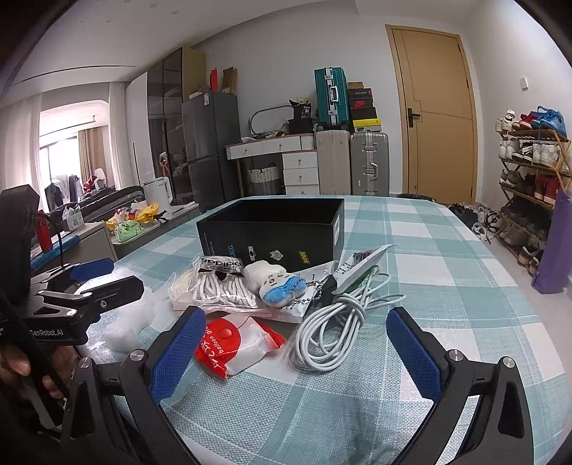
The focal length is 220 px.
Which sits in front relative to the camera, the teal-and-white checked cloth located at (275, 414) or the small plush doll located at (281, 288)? teal-and-white checked cloth
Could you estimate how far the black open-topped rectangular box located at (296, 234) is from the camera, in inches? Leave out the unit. 9.0
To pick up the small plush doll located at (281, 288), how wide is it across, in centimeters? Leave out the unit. 3.8
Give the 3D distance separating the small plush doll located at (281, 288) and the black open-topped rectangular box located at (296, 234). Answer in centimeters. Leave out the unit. 7.2
